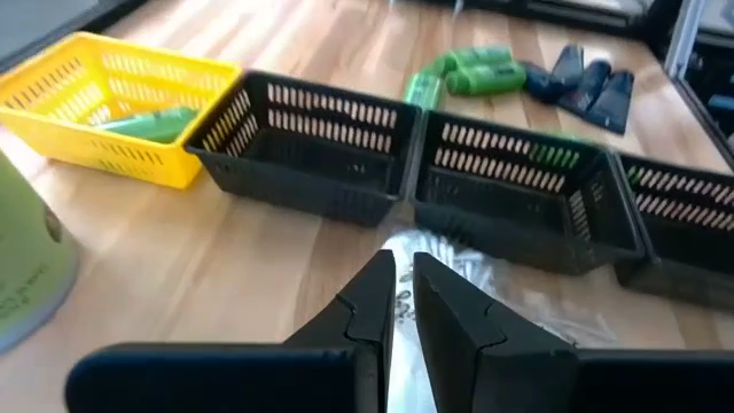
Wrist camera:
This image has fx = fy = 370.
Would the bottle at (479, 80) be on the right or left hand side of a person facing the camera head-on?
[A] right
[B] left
B
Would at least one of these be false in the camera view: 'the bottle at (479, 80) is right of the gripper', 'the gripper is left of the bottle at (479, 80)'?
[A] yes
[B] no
B
